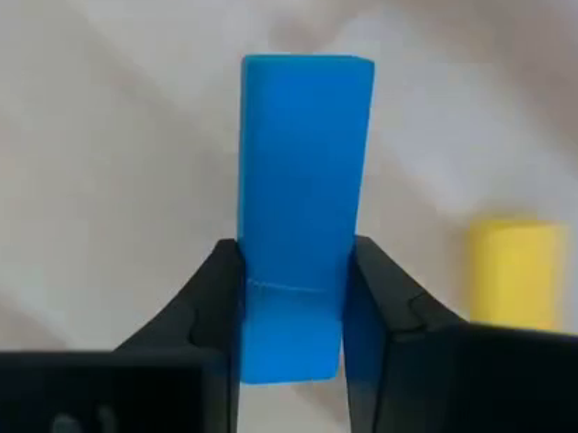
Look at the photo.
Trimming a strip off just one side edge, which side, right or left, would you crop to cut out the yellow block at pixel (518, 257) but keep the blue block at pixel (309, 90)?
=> Right
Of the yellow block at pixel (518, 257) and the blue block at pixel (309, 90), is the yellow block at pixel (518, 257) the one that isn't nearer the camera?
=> Yes
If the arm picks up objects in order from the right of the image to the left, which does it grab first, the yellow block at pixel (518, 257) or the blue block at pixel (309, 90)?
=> The yellow block
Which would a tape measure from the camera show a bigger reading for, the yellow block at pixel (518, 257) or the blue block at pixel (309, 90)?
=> The yellow block
